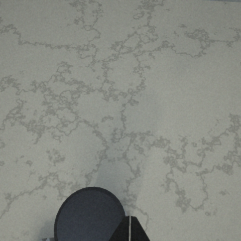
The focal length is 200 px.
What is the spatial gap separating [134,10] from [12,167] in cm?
43.6

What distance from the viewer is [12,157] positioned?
34.5 centimetres

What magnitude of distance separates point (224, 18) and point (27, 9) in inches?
19.07

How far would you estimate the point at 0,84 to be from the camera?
0.417m

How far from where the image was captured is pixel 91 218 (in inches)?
7.28

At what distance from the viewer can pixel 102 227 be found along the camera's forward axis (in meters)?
0.181

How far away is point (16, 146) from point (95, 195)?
0.736 feet

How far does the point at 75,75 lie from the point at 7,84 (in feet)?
0.445

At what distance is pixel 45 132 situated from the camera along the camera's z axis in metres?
0.363

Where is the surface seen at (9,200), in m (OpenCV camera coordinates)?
(-0.168, 0.122, 0.314)

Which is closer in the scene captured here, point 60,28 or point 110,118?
point 110,118

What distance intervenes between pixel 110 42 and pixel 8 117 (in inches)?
10.23

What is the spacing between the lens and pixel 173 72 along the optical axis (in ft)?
1.335

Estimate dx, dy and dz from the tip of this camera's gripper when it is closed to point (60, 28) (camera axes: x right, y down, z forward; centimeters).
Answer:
(-14.8, -29.1, 32.8)

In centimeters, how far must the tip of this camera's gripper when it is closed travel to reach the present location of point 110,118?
22.9

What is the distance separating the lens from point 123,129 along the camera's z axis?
35.7cm

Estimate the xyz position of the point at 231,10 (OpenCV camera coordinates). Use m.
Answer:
(0.269, -0.267, 0.484)

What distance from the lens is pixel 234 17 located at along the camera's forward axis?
0.471 metres

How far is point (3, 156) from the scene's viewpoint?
34.8 centimetres

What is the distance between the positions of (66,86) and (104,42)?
0.136 metres

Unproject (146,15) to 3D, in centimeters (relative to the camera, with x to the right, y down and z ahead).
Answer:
(6.3, -25.6, 49.1)
